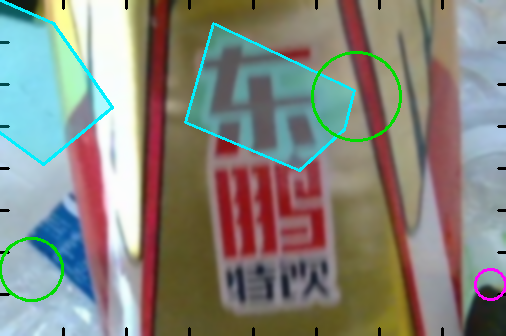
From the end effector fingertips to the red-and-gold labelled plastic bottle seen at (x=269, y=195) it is 36 millimetres.
